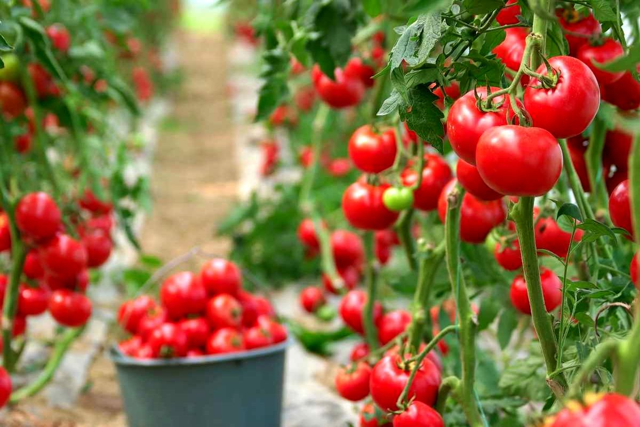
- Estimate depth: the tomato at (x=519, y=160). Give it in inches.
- Close to 42.0 inches.
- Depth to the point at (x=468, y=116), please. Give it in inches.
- Roughly 44.5 inches from the viewpoint.
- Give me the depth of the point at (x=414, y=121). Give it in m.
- It's roughly 1.187 meters from the lens.
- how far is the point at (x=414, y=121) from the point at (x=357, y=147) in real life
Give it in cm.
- Estimated: 34.3 centimeters.
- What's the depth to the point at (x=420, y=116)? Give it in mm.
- That's 1190 millimeters.
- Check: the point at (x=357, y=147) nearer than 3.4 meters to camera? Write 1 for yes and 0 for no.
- 1
